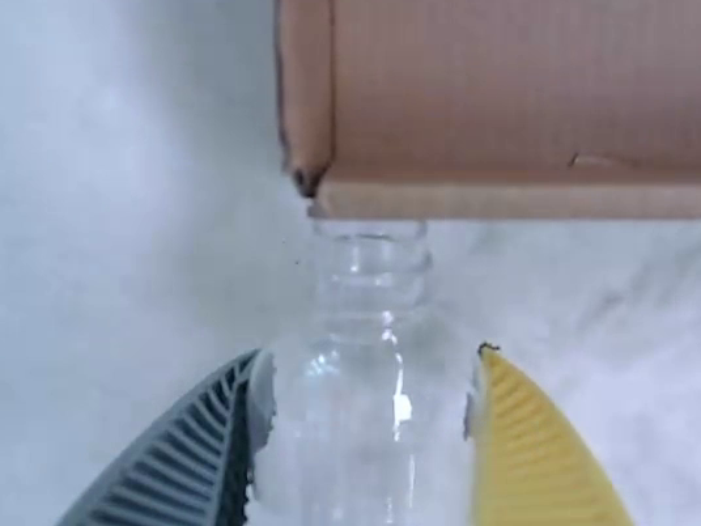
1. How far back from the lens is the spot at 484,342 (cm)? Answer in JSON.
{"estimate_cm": 13.6}
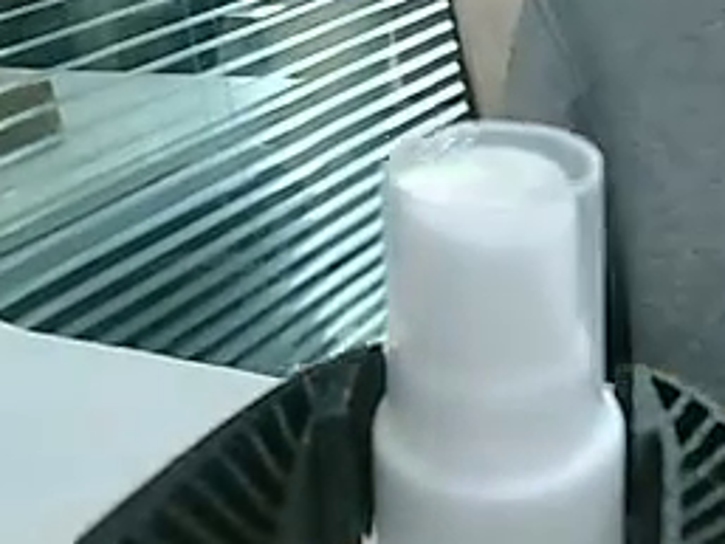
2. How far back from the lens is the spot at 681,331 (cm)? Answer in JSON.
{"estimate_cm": 55.9}
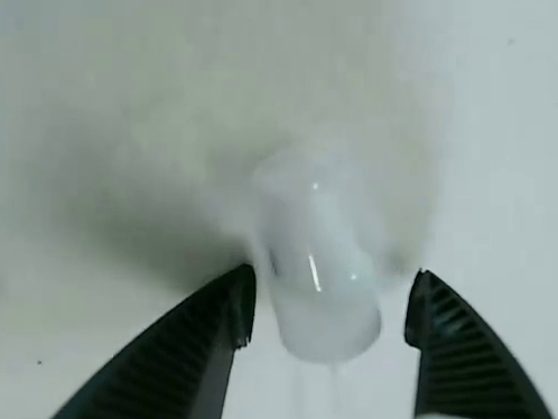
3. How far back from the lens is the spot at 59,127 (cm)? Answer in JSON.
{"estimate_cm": 10.9}
